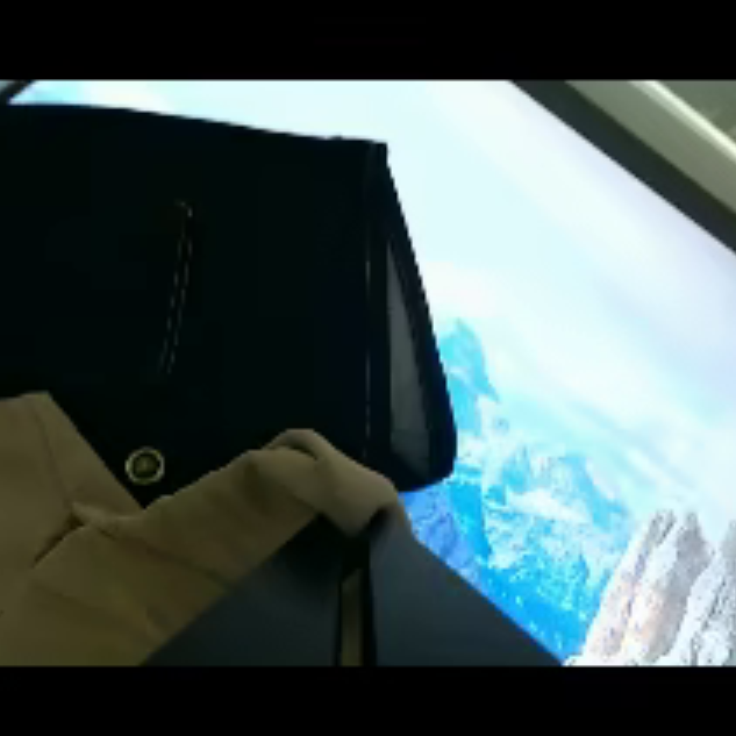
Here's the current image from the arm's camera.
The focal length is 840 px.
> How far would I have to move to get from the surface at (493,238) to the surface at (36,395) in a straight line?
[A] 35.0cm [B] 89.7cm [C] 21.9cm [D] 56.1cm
A
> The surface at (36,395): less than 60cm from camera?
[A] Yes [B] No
A
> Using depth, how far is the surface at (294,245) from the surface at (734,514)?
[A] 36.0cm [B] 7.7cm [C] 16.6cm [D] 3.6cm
A
